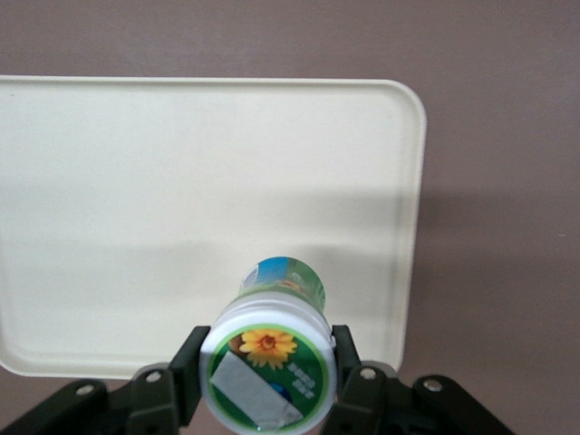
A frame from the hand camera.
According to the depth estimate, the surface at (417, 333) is 32 centimetres from the camera.
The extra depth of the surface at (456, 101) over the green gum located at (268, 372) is 15 centimetres.
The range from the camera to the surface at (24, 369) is 34 centimetres.
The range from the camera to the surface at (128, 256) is 31 centimetres.
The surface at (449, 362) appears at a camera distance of 33 centimetres.
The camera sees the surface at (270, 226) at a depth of 30 centimetres.
